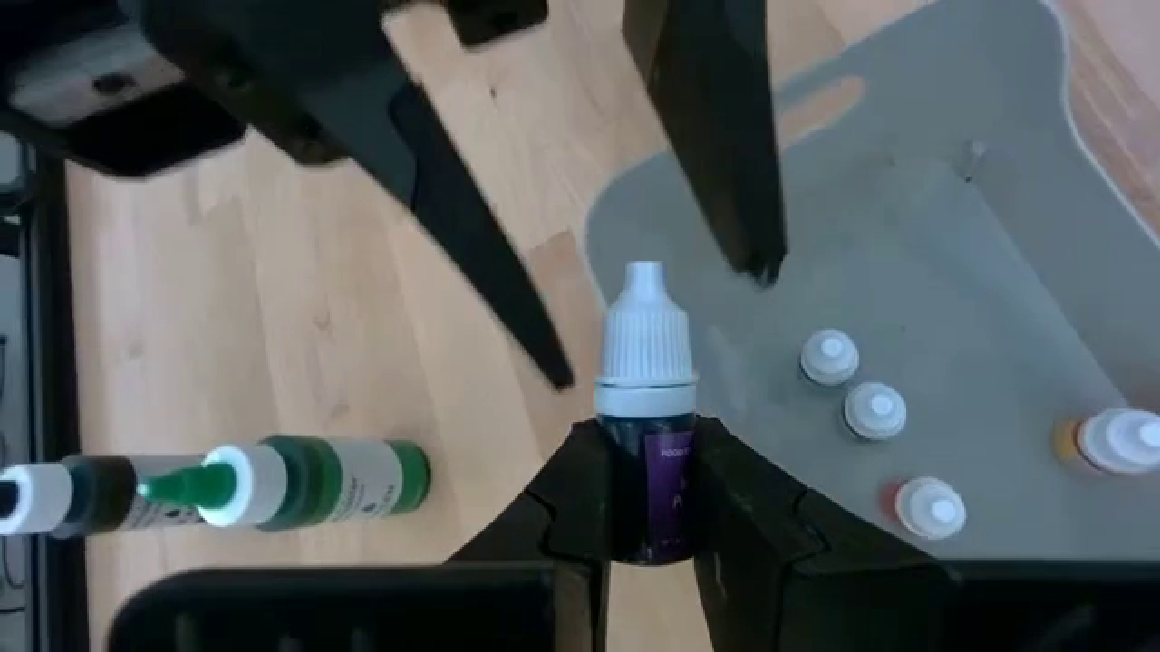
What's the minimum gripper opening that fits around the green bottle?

3.3 cm

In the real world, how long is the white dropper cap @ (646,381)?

2.6 cm

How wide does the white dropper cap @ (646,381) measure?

1.4 cm

